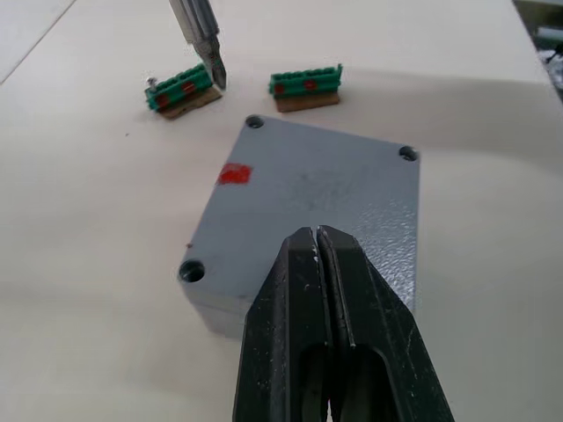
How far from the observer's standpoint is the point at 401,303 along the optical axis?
6.5 cm

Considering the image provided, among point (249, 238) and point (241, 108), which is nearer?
point (249, 238)

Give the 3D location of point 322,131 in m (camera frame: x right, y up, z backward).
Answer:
(0.016, 0.031, -0.137)

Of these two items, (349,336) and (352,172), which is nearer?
(349,336)

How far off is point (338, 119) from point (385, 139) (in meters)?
0.03

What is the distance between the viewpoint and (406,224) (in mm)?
113

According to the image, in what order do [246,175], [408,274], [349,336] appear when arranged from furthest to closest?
[246,175] → [408,274] → [349,336]

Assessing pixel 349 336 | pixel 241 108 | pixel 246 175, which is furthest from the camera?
pixel 241 108

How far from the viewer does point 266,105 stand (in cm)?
21.9

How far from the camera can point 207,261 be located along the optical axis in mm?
103

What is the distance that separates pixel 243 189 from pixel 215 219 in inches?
0.58

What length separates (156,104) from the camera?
0.20m

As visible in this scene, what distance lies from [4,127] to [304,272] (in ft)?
0.71

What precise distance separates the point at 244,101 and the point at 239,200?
0.12 metres

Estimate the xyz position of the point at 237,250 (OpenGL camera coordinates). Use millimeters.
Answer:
(-14, -12, -106)

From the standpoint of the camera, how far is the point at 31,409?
0.396 feet

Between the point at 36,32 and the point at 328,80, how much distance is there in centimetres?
22.0

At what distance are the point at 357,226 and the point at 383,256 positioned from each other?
1.3cm

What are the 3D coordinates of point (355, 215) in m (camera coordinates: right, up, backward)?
(0.024, -0.002, -0.115)

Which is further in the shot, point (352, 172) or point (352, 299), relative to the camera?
point (352, 172)

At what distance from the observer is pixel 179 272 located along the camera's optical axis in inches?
3.98

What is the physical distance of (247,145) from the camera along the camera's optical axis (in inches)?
5.14

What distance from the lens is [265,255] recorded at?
10.5 centimetres
